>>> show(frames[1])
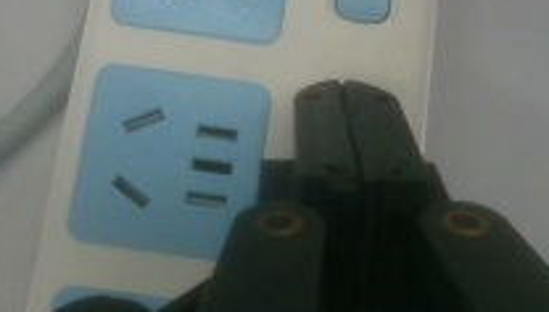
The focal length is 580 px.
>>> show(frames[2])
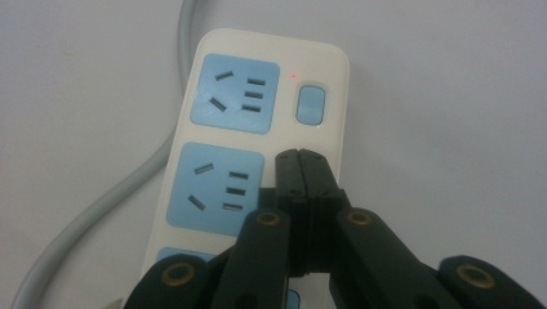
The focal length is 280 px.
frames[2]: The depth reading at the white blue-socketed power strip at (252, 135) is 4.6 inches.
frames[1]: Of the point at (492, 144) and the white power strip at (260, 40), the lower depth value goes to the white power strip at (260, 40).
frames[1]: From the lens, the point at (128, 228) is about 4.3 inches away.
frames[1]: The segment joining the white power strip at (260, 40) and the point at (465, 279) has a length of 2.6 inches.
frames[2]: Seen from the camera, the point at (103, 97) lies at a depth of 5.9 inches.
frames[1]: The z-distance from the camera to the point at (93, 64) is 4.4 inches.
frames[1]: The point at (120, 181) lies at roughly 4.3 inches from the camera.
